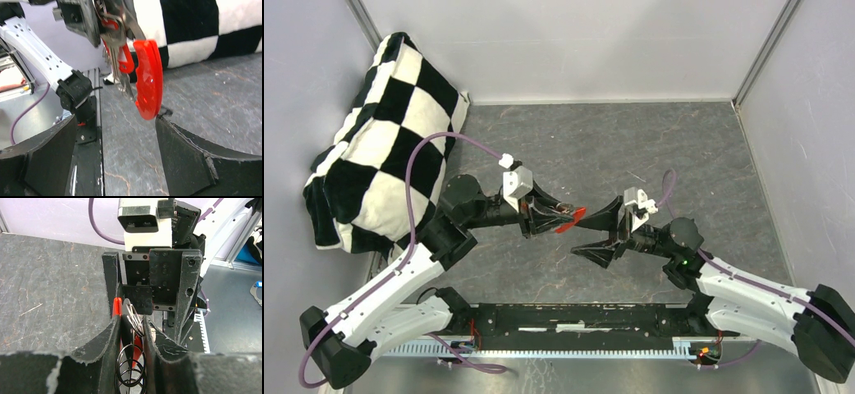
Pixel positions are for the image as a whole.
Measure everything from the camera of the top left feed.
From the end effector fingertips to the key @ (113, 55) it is 6 cm.
